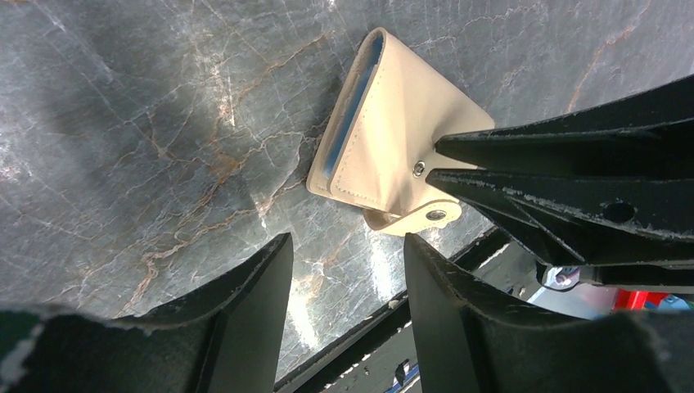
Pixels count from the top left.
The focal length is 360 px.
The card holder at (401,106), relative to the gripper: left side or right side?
Hmm, right.
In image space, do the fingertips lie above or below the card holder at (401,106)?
The fingertips appear below the card holder at (401,106) in the picture.
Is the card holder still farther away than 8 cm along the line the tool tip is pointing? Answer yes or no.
no
